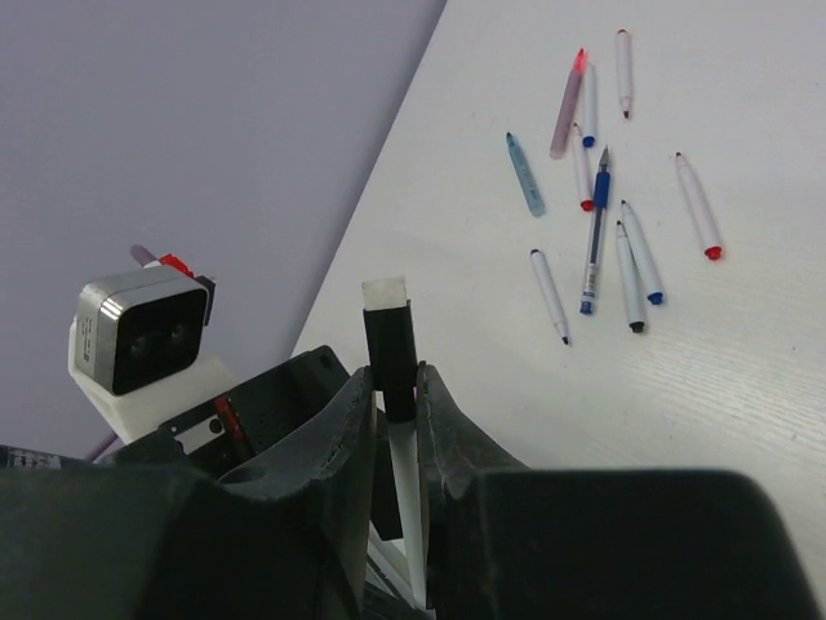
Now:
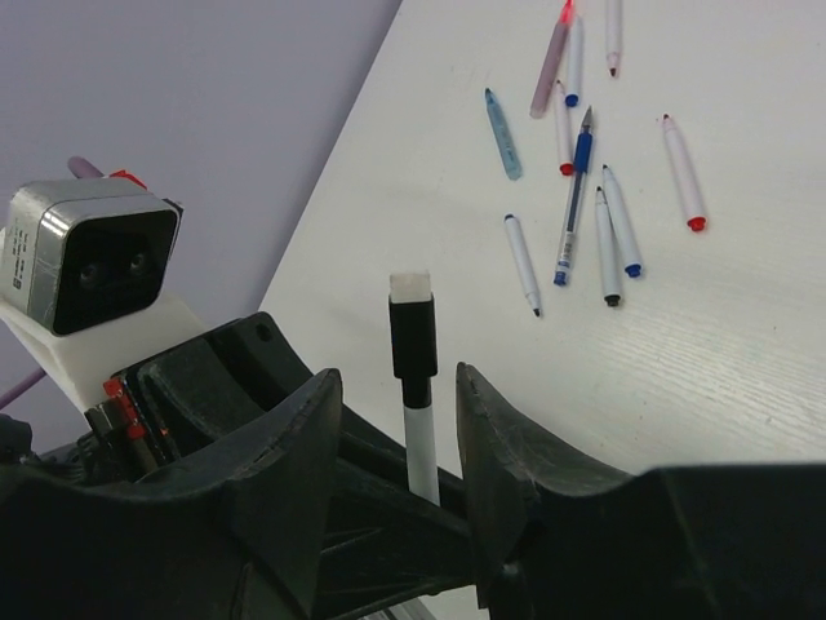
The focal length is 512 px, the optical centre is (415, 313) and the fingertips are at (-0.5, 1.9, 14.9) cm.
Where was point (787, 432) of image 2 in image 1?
[813, 447]
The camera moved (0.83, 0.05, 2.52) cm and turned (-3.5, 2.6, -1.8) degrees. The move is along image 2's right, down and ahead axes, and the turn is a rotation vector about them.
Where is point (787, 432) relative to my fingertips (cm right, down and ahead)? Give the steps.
Same point in image 1: (813, 447)
Lens distortion: small
Corrected for the turn = (813, 447) rotated by (3.5, -2.6, 1.8) degrees = (768, 422)
Parallax in x = 768 - 787 = -19 px
Pixels from centre = 768 - 415 = 353 px
Depth = (focal length * move right - pixels from centre * move ahead) / parallax = (512 * 0.83 - 353 * 2.52) / (-19) = (424.96 - 889.56) / (-19) = -464.6 / (-19) = 24.5 cm
Right of the camera: about 18.1 cm
Down from the camera: about 5.8 cm
Offset = (right, down, depth) - fingertips = (18.1, 5.8, 24.5) - (-0.5, 1.9, 14.9) = (18.6, 3.9, 9.6) cm
Between the fingers? no
